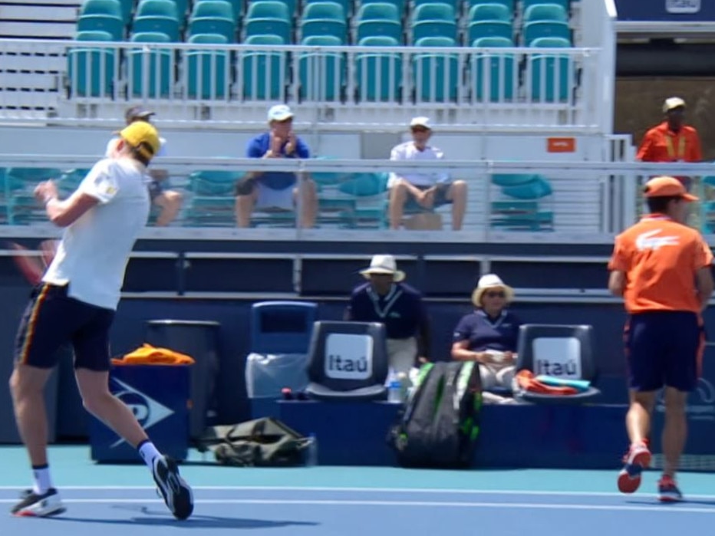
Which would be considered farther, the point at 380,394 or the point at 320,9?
the point at 320,9

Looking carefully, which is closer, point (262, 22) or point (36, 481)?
point (36, 481)

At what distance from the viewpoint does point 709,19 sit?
17348mm

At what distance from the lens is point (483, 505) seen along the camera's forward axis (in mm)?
8308

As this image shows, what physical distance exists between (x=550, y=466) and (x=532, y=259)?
2.44 m

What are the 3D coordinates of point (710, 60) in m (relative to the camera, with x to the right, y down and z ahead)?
(4.01, -2.36, 18.22)

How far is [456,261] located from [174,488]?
5.66 meters

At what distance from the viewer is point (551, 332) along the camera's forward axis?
11198 mm

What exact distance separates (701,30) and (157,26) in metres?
5.87

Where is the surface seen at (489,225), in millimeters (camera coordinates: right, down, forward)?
(1020, -327, 12451)

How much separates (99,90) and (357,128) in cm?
246

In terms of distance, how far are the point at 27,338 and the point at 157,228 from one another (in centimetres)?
505

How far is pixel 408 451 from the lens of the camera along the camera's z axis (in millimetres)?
10350

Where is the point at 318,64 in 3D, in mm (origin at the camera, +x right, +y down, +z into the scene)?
(-359, -1894, 14916)

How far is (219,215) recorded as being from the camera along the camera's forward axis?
40.8ft

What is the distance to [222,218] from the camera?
1244 centimetres

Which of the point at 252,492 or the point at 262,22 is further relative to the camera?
the point at 262,22

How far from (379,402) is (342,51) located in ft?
16.5

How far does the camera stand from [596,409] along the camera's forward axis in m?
10.7

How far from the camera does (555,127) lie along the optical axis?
14.9 meters

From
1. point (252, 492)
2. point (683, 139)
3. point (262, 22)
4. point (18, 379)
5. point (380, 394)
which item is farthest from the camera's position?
point (262, 22)

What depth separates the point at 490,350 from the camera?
11.6m

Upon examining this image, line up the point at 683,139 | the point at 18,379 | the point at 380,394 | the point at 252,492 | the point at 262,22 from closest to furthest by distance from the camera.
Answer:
the point at 18,379, the point at 252,492, the point at 380,394, the point at 683,139, the point at 262,22
